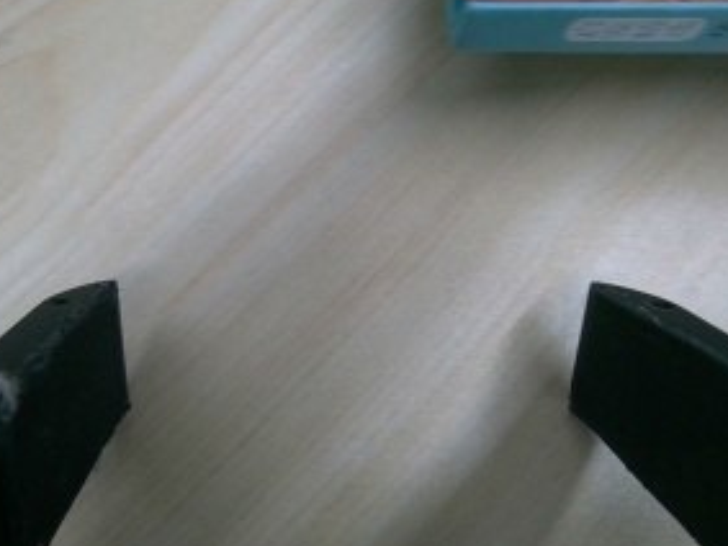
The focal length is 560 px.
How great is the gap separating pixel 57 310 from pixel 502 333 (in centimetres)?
7.7

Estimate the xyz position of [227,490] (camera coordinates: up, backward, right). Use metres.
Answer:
(-0.038, -0.094, -0.024)

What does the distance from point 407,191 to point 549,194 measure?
0.094 feet

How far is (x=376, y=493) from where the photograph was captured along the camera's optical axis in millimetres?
97

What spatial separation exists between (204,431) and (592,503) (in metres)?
0.069

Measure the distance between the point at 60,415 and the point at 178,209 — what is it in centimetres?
5.2

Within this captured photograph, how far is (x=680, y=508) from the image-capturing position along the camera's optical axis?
7.6 cm

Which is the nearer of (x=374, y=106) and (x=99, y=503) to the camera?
(x=99, y=503)

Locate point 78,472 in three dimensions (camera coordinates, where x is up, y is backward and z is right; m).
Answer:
(-0.026, -0.068, -0.037)

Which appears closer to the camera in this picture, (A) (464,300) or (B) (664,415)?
(B) (664,415)

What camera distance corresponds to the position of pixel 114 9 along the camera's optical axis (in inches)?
4.71

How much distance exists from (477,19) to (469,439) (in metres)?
0.069

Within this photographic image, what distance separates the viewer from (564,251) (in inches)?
4.48

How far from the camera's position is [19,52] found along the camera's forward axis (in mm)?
114

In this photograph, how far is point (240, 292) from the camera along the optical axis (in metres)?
0.104

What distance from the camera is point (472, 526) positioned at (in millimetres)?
97

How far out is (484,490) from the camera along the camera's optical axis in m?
0.099

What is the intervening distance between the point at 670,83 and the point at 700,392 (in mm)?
82

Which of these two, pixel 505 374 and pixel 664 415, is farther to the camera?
pixel 505 374

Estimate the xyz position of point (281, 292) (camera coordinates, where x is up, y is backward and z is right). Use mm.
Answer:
(-4, -105, -16)

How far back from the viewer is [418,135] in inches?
4.64
